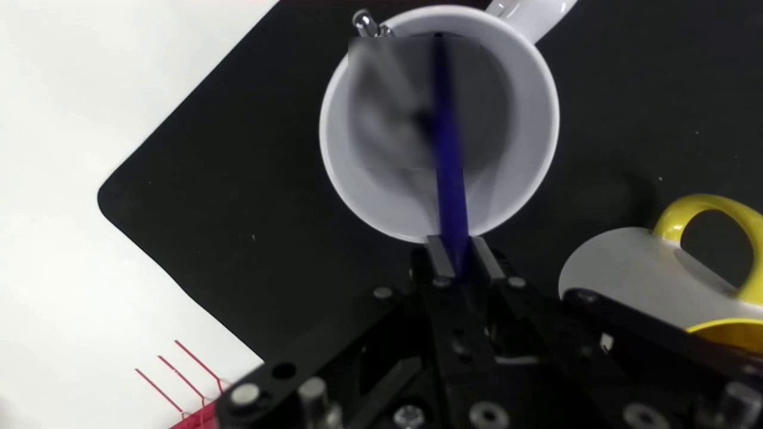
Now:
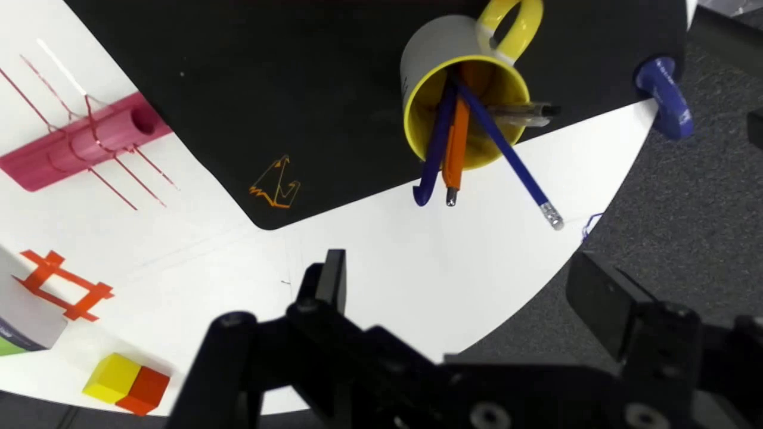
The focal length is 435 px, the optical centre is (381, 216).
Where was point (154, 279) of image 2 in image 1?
out of view
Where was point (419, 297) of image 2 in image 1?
out of view
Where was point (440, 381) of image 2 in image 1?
on the gripper
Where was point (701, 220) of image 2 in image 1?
out of view
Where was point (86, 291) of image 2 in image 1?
out of view
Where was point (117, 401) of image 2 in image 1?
out of view
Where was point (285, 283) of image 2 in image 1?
out of view
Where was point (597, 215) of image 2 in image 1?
out of view
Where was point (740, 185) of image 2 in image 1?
out of view
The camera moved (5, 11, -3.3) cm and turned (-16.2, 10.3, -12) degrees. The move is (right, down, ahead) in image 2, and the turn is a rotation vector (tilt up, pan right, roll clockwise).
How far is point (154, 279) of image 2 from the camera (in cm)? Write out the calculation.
Match in image 1: out of view, so can't triangulate
Estimated depth ≈ 53.9 cm
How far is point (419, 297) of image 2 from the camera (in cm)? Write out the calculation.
Match in image 1: out of view, so can't triangulate
Estimated depth ≈ 55.1 cm
